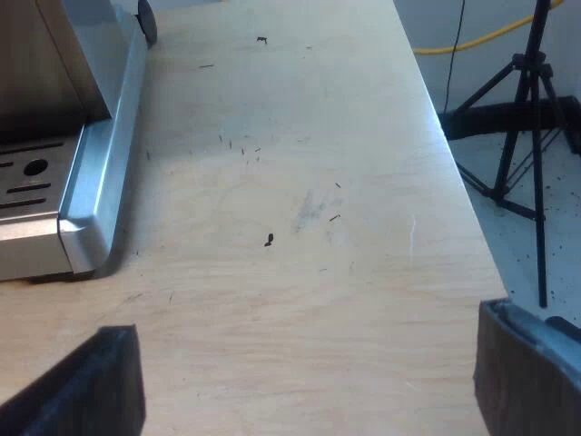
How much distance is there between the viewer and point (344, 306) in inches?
15.44

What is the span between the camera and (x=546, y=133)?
1.59 meters

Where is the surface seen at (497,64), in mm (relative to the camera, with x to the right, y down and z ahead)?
(493, -408, 1391)

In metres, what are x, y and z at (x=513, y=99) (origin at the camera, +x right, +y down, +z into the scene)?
(0.591, -0.354, 1.541)

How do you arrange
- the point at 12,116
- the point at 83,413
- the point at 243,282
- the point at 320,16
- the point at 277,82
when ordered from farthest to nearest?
the point at 320,16
the point at 277,82
the point at 12,116
the point at 243,282
the point at 83,413

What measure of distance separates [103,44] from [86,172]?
5.02 inches

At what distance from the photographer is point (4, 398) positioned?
373 millimetres

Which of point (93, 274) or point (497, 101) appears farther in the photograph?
point (497, 101)

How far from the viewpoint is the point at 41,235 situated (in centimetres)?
39.5

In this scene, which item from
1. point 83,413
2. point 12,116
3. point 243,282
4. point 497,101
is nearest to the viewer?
point 83,413

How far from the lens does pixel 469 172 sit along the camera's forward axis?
4.735 feet

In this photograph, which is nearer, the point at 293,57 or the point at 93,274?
the point at 93,274

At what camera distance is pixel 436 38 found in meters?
1.29

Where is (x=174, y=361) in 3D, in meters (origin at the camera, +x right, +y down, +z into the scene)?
(-0.084, 0.090, 0.378)

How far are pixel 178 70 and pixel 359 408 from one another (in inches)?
16.92

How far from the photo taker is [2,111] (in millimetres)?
462

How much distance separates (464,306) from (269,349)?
0.14 metres

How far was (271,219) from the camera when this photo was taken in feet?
1.49

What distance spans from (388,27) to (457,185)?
0.854 feet

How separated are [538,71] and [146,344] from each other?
103.4cm

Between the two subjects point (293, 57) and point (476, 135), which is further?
point (476, 135)

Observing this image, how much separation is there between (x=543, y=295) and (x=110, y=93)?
1064 millimetres

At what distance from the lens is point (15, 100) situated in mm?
456
